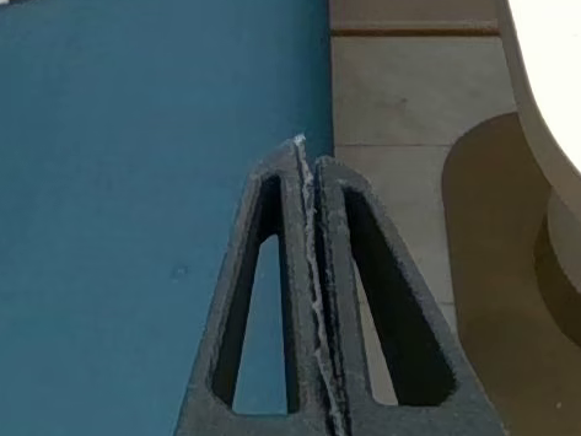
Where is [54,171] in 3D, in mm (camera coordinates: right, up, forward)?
(-237, 48, 789)

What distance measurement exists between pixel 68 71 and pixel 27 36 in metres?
0.092

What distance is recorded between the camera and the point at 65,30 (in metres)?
0.943

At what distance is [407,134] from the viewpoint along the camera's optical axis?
1498mm

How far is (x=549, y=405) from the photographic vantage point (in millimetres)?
1106

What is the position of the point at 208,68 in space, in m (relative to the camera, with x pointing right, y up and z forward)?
(-0.094, 0.170, 0.896)

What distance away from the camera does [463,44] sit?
1677 mm

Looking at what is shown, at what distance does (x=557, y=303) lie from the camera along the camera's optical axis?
1.173 meters

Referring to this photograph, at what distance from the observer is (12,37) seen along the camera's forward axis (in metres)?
0.938

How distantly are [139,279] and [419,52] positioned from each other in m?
1.111

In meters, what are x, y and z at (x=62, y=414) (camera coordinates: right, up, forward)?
(-0.178, -0.152, 0.613)

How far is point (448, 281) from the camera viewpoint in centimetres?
126.3

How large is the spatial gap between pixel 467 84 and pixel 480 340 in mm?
615

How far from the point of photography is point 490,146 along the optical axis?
1.416 m

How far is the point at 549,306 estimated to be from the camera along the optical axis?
1.199 m

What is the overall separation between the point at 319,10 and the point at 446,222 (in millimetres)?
471

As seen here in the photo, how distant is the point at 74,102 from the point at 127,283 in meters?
0.261
